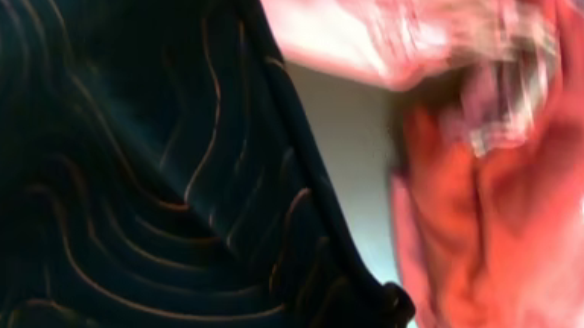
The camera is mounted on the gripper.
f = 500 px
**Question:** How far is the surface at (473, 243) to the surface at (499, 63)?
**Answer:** 10.4 centimeters

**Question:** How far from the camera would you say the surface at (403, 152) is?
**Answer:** 30.0 centimeters

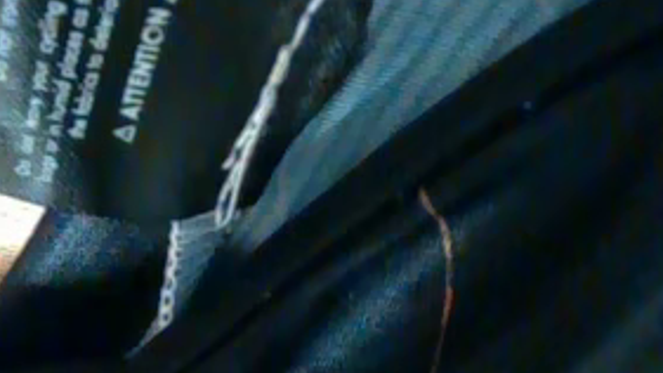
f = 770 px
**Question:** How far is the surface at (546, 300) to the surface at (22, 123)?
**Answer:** 4.8 centimeters

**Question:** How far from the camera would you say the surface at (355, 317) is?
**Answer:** 7.3 centimeters

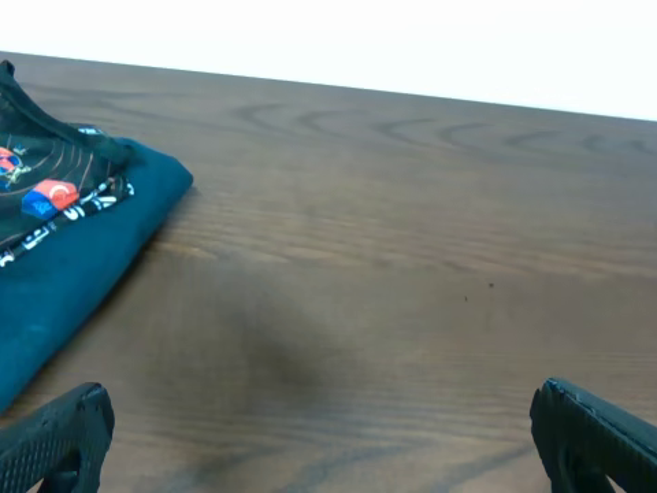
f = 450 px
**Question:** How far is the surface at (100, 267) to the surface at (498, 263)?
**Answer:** 40.0 centimeters

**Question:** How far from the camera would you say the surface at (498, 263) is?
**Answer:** 49.7 centimeters

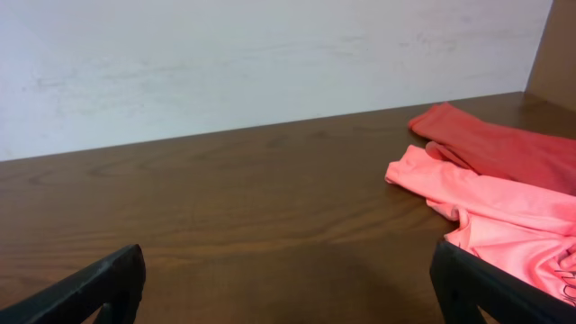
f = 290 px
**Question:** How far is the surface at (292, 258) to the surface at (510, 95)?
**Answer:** 60.7 centimeters

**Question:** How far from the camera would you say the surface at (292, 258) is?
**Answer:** 30.5 centimeters

